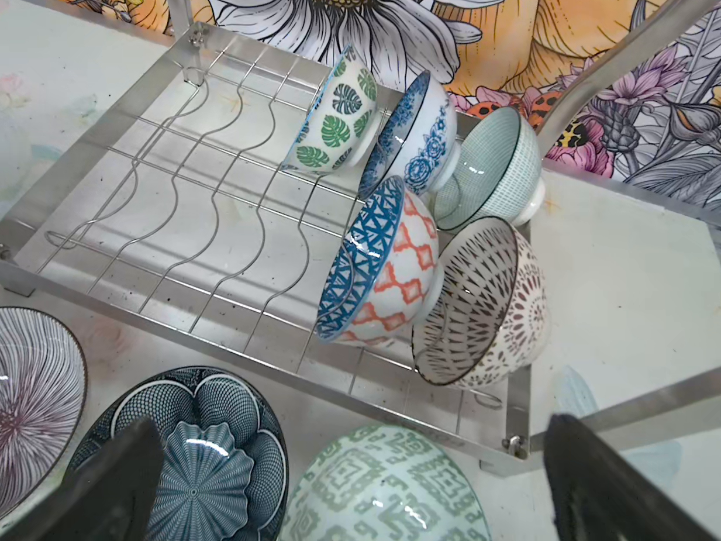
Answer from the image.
Question: Retreating from the leaf-patterned bowl @ [342, 118]: gripper down or up in the image? Return JSON.
Answer: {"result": "down"}

Question: Should the blue floral bowl @ [226, 476] go left or right, in this view, to end up in line with the gripper? Return JSON.
Answer: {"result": "right"}

Question: From the camera's view, to reach the blue floral bowl @ [226, 476], which way must the leaf-patterned bowl @ [342, 118] travel horizontally? Return JSON.
Answer: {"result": "left"}

Question: Measured from the blue floral bowl @ [226, 476], is the leaf-patterned bowl @ [342, 118] up or down in the camera frame? Return JSON.
Answer: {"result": "up"}

